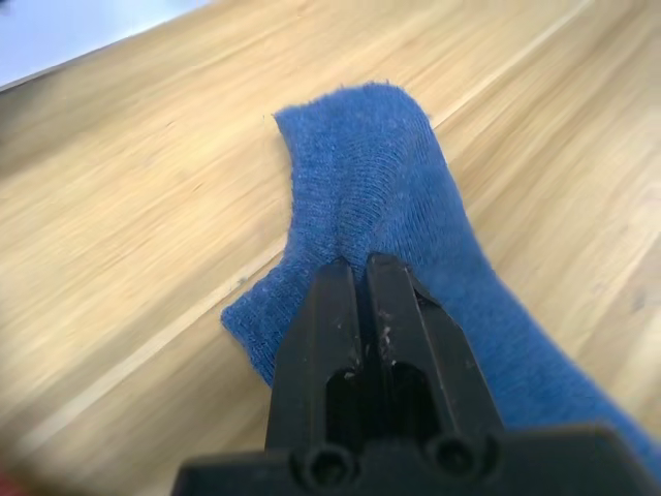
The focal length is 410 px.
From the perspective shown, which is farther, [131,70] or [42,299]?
[131,70]

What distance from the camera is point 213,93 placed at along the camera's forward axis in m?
0.150

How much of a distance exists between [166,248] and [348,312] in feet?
0.229

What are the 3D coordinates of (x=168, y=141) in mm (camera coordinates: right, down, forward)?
(-57, -35, 138)

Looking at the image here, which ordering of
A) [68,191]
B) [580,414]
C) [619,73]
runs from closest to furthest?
[580,414] < [68,191] < [619,73]

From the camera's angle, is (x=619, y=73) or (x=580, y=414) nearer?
(x=580, y=414)

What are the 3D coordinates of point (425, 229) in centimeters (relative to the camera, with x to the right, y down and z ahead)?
(2.5, -0.4, 11.3)

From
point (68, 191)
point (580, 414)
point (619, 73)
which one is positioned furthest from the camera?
point (619, 73)

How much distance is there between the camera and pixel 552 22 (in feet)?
0.597

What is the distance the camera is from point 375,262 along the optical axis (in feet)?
0.320

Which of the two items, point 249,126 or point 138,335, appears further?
point 249,126

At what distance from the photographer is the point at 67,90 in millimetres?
141

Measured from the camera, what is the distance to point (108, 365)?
0.340 feet

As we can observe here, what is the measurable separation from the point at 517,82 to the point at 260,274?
130mm

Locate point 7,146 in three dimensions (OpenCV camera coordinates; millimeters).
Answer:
(-106, -32, 129)

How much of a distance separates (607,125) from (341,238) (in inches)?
4.94

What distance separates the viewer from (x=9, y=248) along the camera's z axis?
0.115 metres

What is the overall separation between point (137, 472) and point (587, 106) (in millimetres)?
195

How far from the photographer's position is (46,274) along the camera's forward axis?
0.369 feet

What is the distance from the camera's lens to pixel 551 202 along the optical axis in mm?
142

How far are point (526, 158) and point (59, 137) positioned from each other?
0.534ft

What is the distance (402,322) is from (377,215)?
42 mm

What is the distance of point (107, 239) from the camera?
0.119 metres
